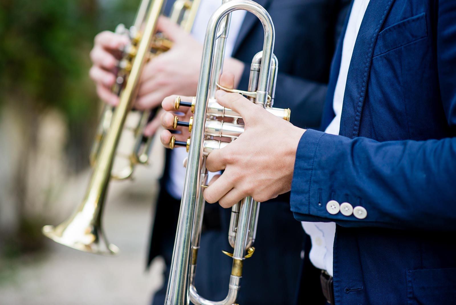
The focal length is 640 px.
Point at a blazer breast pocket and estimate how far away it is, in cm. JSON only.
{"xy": [401, 34], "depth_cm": 69.5}
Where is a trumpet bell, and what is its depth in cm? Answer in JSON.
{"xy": [81, 235], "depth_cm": 109.7}
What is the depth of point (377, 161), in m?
0.663
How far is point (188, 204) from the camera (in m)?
0.729
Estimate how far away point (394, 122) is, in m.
0.707
